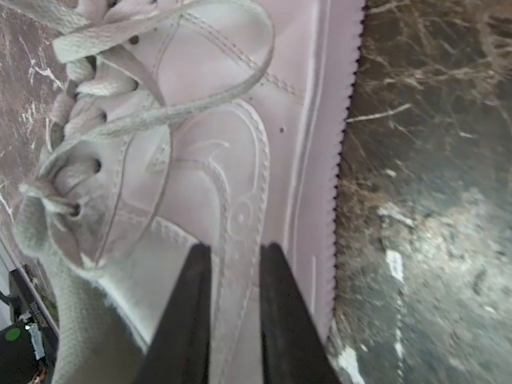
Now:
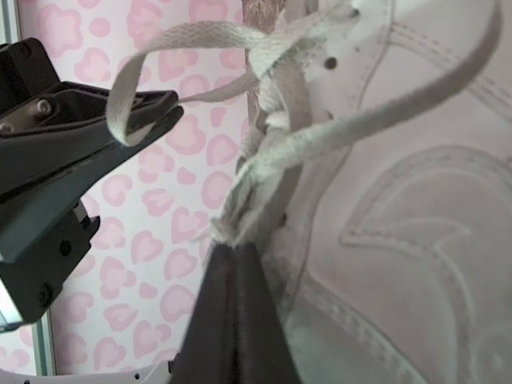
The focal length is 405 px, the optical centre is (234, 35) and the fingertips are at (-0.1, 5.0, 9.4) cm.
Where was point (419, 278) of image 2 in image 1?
[198, 182]
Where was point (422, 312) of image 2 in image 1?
[200, 202]
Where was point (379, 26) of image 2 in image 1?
[172, 13]
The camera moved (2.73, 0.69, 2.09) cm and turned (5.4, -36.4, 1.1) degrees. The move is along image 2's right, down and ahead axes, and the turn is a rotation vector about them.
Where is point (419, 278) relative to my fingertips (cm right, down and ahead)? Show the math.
In image 1: (198, 182)
Lens distortion: small
Corrected for the turn = (198, 182) rotated by (-5.4, 36.4, -1.1) degrees = (490, 256)
Shift in x = 490 - 419 = 71 px
Pixels from centre = 490 - 234 = 256 px
Depth = (focal length * move right - pixels from centre * move ahead) / shift = (405 * 2.73 - 256 * 2.09) / 71 = (1105.65 - 535.04) / 71 = 570.61 / 71 = 8.0 cm
Right of the camera ~ 3.7 cm
Down from the camera ~ 4.5 cm
From the fingertips = (right, down, depth) - fingertips = (3.7, 4.5, 8.0) - (-0.1, 5.0, 9.4) = (3.8, -0.5, -1.4) cm
Between the fingers? maybe
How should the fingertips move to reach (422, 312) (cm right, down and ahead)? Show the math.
In image 1: (200, 202)
Lens distortion: small
Corrected for the turn = (200, 202) rotated by (-5.4, 36.4, -1.1) degrees = (494, 283)
Shift in x = 494 - 422 = 72 px
Pixels from centre = 494 - 234 = 260 px
Depth = (focal length * move right - pixels from centre * move ahead) / shift = (405 * 2.73 - 260 * 2.09) / 72 = (1105.65 - 543.4) / 72 = 562.25 / 72 = 7.8 cm
Right of the camera ~ 3.7 cm
Down from the camera ~ 5.0 cm
From the fingertips = (right, down, depth) - fingertips = (3.7, 5.0, 7.8) - (-0.1, 5.0, 9.4) = (3.8, 0.0, -1.6) cm
Between the fingers? maybe
